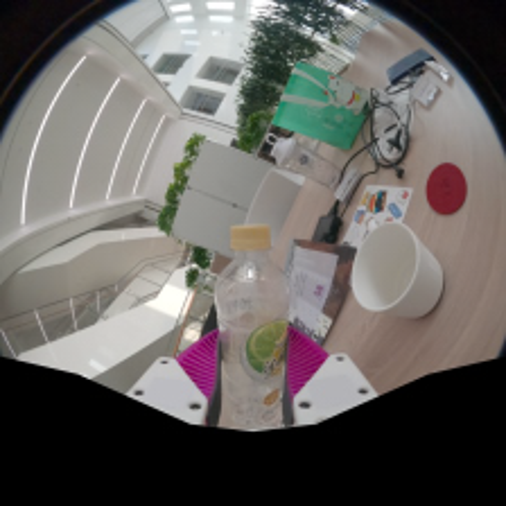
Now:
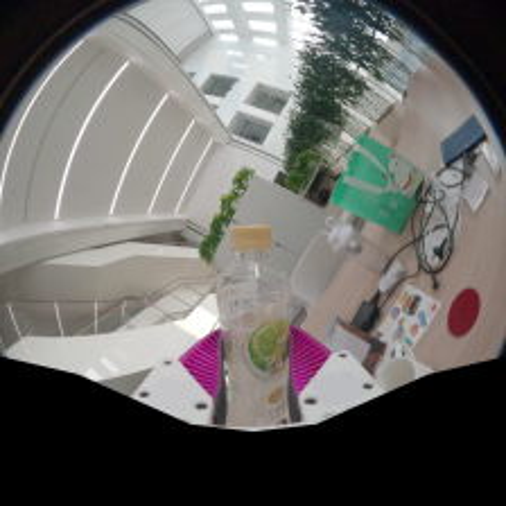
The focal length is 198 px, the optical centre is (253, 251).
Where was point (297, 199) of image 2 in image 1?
[250, 159]
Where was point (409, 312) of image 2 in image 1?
[377, 210]
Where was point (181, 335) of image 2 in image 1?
[155, 316]
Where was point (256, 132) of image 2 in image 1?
[208, 103]
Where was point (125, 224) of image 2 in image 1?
[85, 214]
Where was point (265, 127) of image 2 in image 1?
[217, 98]
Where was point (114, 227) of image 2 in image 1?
[75, 219]
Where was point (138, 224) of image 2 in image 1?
[98, 212]
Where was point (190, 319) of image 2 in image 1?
[161, 298]
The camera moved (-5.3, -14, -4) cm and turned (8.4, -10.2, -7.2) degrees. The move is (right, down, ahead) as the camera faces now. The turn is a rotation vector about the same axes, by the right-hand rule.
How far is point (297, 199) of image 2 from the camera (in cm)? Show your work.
Match in image 1: (250, 159)
Lens distortion: too large to triangulate
Depth by eye: about 275.8 cm
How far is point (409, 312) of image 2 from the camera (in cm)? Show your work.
Match in image 1: (377, 210)
Lens distortion: too large to triangulate
Depth by eye: about 31.6 cm
